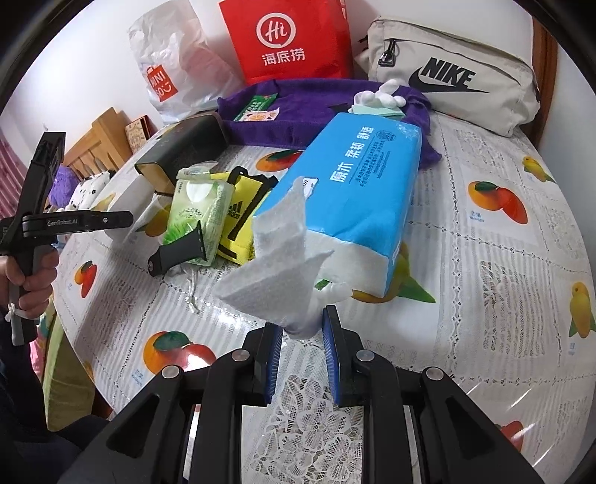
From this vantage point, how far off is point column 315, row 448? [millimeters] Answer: Approximately 102mm
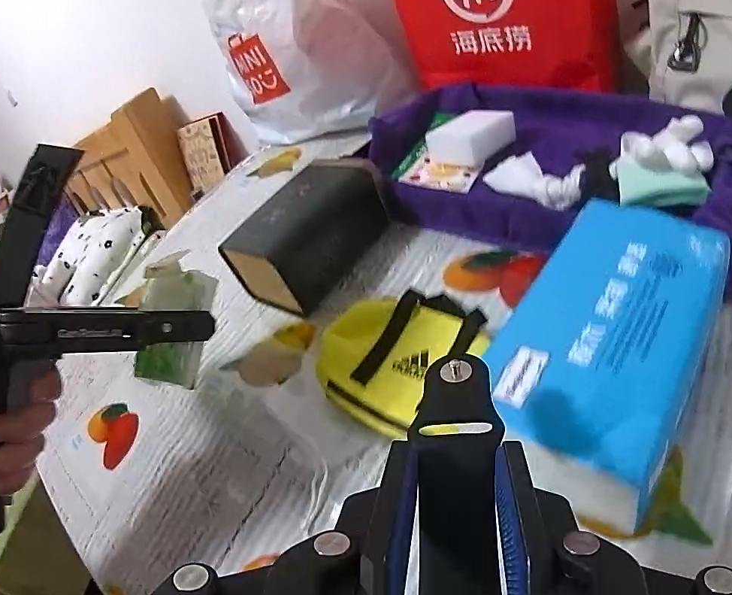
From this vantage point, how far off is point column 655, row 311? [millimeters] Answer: Approximately 170mm
